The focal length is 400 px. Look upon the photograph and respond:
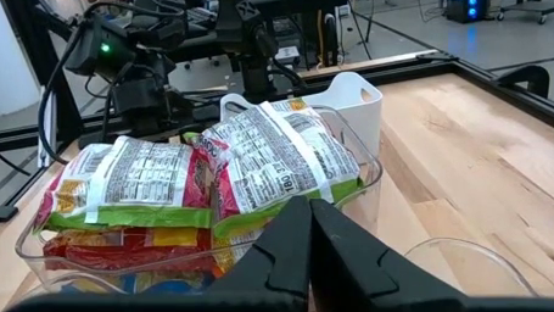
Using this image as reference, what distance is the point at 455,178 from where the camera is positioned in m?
0.438

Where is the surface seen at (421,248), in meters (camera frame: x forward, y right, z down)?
(0.353, 0.128, 0.081)

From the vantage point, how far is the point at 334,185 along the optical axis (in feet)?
0.870

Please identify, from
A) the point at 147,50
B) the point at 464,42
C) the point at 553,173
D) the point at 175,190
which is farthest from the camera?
the point at 464,42

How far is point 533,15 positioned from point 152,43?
5578 mm

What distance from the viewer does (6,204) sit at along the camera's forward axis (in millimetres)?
541

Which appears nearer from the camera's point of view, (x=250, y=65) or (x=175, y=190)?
(x=175, y=190)

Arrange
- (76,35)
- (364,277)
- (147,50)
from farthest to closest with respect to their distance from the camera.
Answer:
(147,50) > (76,35) > (364,277)

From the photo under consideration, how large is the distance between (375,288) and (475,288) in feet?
0.961

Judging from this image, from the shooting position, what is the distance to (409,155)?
0.499 meters

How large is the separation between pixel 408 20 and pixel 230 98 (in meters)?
5.356

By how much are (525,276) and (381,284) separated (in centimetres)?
31.4

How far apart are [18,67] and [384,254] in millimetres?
4322

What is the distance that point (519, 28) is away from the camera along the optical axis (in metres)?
4.397

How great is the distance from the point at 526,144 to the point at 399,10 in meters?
5.678

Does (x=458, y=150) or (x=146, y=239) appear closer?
(x=146, y=239)

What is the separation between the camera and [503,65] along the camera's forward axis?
343.8 cm

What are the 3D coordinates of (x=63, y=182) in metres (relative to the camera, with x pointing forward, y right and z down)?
(0.286, -0.155, 0.019)

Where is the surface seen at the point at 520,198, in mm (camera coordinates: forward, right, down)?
(392, 241, 41)

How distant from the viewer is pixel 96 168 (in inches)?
11.62

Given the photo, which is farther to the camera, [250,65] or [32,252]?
[250,65]

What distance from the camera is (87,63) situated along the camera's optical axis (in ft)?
1.524

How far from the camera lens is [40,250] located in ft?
0.879
